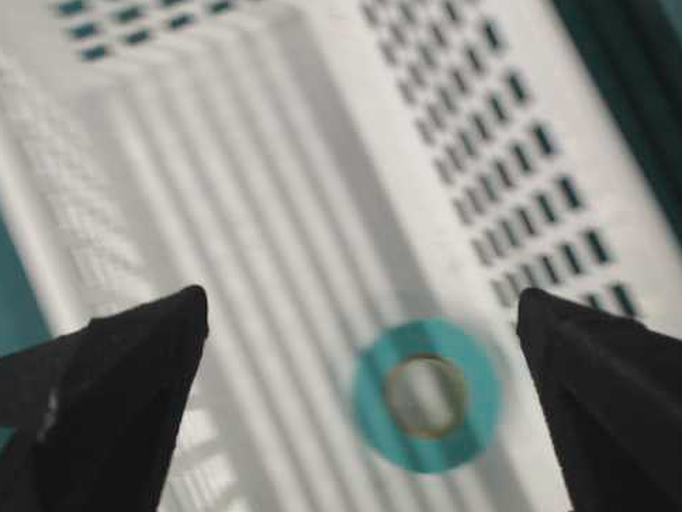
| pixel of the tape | (429,394) |
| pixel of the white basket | (325,113) |
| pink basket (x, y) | pink basket not visible |
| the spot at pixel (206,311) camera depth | 15.4cm |
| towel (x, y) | towel not visible |
